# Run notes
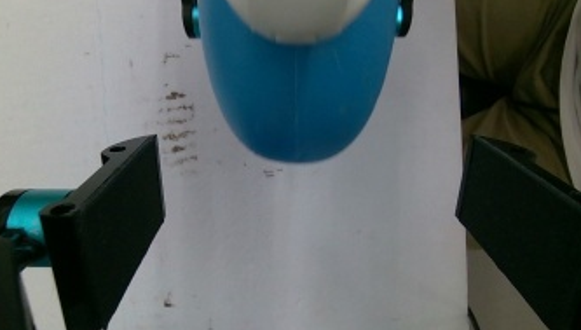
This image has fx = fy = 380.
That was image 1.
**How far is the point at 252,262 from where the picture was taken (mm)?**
328

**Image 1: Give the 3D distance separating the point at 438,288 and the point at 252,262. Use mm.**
160

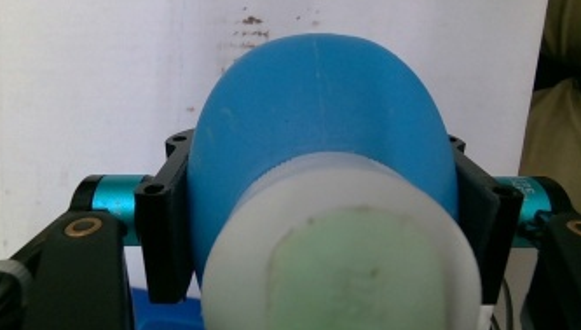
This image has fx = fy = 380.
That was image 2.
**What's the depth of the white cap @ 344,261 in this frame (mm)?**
56

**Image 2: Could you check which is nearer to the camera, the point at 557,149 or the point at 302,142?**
point at 302,142

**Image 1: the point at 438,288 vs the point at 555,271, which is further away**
point at 438,288

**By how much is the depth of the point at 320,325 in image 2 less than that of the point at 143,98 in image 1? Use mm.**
261

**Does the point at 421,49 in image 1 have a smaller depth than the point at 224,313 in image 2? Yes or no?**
no

